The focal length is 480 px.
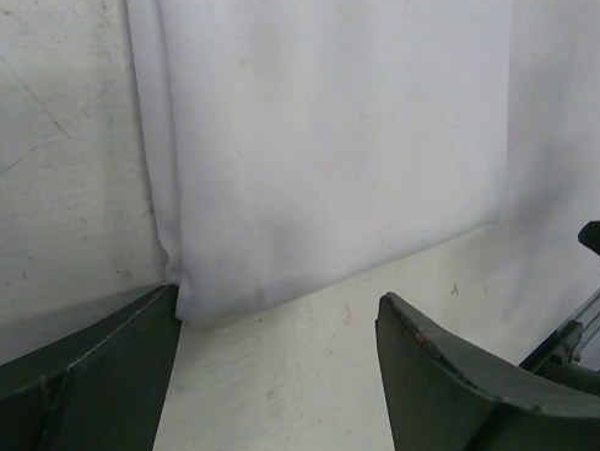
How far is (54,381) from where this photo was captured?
2.98 inches

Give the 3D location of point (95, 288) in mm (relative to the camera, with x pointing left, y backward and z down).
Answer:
(57, -131, 17)

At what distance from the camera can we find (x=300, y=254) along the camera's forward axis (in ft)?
0.610

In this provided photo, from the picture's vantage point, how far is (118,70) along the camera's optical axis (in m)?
0.127

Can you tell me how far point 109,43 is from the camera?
124 millimetres

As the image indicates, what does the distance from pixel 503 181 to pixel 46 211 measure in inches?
10.61

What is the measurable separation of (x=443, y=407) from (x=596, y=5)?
41.8cm

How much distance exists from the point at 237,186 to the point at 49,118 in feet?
0.199

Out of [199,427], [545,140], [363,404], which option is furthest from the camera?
[545,140]

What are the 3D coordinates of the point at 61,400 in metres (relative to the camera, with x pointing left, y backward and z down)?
(0.038, -0.075, 0.028)

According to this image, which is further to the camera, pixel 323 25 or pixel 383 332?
pixel 323 25

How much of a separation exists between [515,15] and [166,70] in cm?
23.6

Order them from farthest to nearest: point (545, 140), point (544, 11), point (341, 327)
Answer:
point (545, 140)
point (544, 11)
point (341, 327)

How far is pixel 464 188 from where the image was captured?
0.273 m

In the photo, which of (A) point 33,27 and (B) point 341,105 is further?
(B) point 341,105

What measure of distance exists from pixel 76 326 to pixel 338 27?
0.136 meters

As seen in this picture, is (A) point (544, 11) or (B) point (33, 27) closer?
(B) point (33, 27)

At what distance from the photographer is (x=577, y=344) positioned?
498 mm

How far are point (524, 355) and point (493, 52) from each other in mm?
265

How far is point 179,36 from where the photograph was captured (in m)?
0.137

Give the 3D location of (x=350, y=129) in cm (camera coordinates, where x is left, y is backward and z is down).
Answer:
(-2.0, -19.5, -3.8)

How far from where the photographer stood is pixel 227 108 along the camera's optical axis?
0.499 feet

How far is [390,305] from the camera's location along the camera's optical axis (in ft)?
0.422
